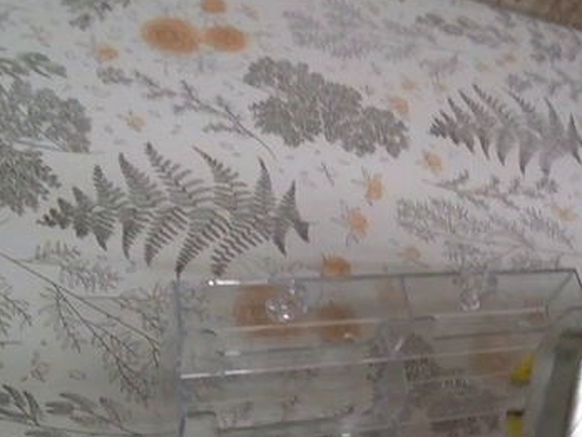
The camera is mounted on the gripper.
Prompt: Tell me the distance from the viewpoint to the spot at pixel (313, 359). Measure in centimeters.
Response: 36.2

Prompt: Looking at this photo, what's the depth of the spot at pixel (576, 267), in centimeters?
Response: 46.0

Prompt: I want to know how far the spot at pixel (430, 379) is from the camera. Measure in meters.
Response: 0.373

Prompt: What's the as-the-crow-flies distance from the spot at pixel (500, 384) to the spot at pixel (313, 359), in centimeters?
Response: 11.9

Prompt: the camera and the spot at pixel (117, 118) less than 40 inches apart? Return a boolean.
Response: True

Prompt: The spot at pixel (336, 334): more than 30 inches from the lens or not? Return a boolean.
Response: False

